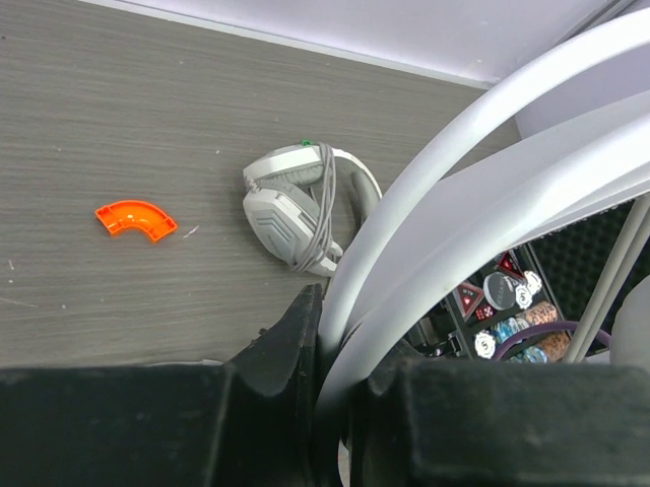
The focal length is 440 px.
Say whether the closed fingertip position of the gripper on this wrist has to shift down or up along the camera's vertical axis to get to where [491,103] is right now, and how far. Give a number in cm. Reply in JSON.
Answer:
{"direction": "up", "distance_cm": 4.5}

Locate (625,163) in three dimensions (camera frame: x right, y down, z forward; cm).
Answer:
(4.7, -1.3, 6.7)

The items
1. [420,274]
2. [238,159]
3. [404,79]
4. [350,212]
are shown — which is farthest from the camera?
[404,79]

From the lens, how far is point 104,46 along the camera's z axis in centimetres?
58.8

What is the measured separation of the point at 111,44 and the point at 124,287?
335mm

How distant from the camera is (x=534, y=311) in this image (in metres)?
0.676

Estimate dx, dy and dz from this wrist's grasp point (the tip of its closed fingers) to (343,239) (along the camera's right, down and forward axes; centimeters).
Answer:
(2.6, -2.4, 49.5)

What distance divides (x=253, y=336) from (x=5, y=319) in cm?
25.5

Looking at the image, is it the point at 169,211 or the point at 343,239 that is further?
the point at 343,239

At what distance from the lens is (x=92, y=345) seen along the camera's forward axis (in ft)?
1.539

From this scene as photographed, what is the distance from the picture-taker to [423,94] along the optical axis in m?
0.825

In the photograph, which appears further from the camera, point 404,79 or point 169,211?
point 404,79

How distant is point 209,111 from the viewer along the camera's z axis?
622 millimetres

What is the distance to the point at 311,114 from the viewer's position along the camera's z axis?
2.287 feet

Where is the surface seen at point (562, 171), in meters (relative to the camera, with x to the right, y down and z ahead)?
(0.038, -0.011, 0.068)

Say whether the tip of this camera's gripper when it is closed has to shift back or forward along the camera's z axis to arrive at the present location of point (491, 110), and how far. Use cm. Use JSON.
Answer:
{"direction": "back", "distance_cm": 6.9}

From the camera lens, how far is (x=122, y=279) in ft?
1.648

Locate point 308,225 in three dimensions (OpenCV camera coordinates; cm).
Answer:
(-1.9, -2.1, 51.4)

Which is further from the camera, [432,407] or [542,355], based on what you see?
[542,355]

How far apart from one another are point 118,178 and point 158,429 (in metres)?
0.568

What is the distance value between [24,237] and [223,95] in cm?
31.7

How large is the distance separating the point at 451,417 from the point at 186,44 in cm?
71.4

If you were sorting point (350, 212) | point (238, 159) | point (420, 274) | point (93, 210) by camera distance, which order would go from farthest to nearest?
1. point (350, 212)
2. point (238, 159)
3. point (93, 210)
4. point (420, 274)

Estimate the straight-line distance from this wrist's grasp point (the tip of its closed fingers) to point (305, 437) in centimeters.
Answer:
6.4

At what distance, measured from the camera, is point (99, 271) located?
49.5 cm

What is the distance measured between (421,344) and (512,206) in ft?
1.879

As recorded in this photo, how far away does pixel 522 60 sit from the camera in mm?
886
